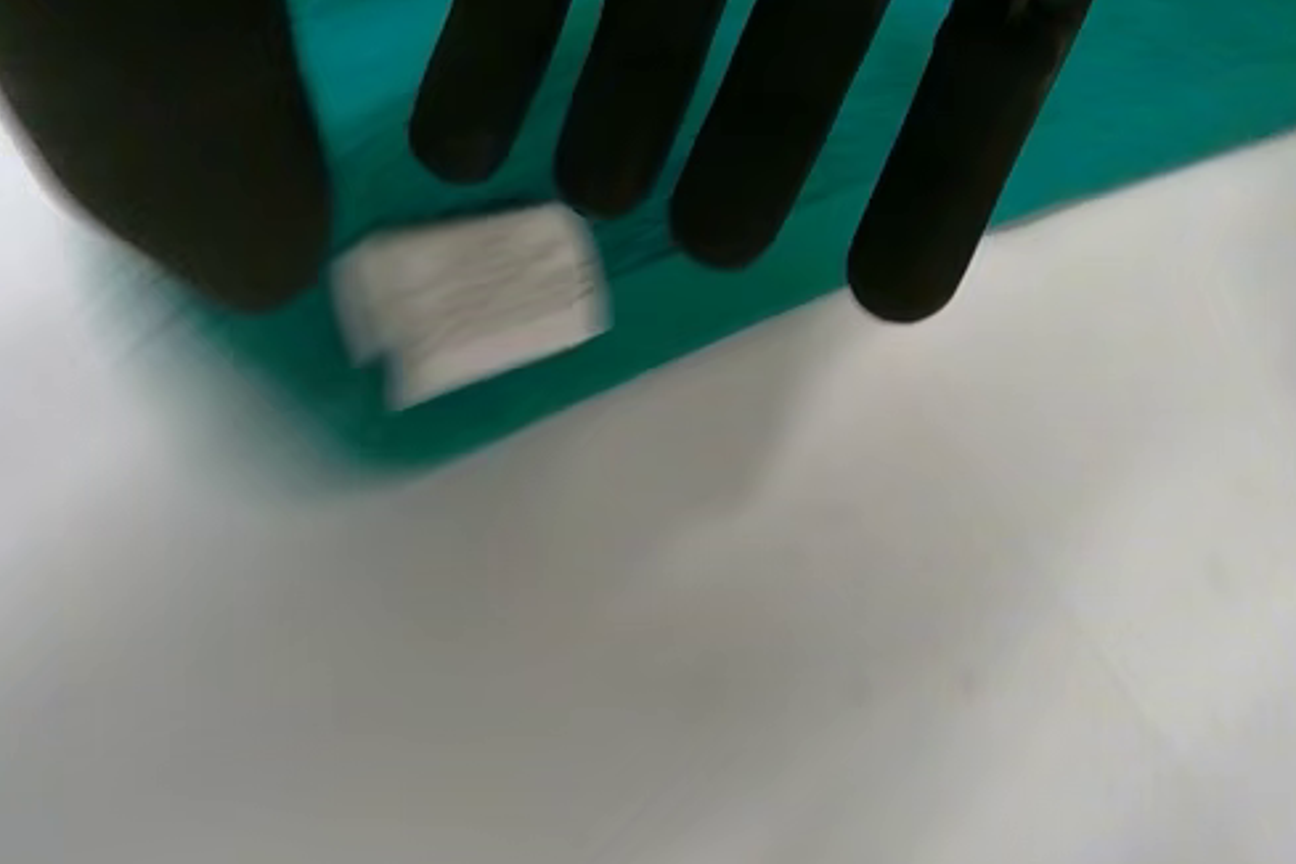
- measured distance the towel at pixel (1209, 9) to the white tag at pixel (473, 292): 0.25 meters
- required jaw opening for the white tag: 0.03 meters
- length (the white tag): 0.05 meters
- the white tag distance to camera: 0.19 meters
